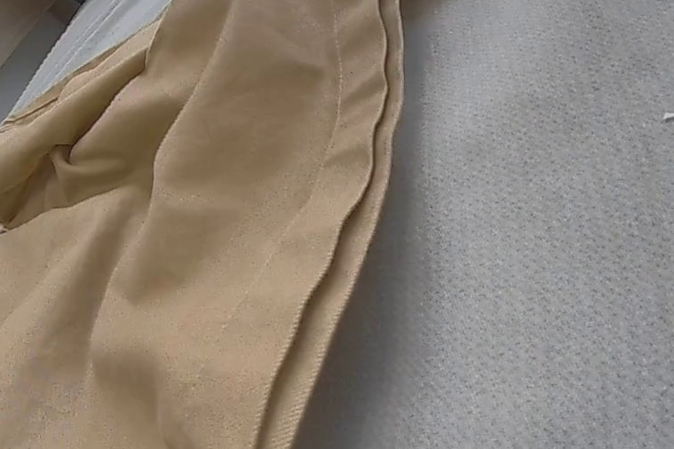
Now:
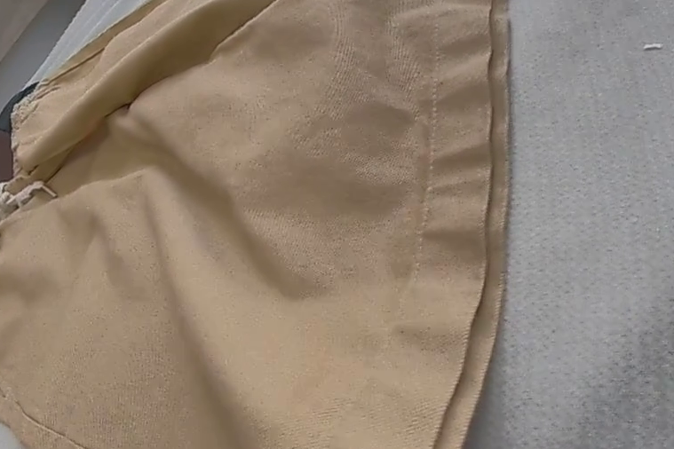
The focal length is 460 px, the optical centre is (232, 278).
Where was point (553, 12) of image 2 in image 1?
[539, 70]
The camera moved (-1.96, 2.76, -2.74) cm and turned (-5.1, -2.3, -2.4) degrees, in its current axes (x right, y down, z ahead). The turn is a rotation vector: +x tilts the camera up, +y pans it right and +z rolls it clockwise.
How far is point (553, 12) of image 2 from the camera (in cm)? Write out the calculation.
Same point in image 1: (539, 70)
Lens distortion: too large to triangulate
Depth by eye: about 11.6 cm
